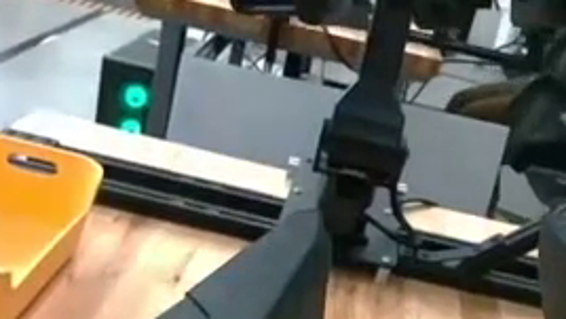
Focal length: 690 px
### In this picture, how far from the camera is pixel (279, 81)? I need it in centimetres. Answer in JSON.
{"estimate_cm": 162.0}

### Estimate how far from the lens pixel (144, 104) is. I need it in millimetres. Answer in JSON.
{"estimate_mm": 2174}

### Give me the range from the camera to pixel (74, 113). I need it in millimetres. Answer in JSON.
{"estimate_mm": 2973}

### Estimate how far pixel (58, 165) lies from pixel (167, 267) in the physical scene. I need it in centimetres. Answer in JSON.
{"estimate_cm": 13.3}

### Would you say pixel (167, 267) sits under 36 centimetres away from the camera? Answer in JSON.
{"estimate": false}

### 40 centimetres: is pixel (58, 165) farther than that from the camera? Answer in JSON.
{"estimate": true}

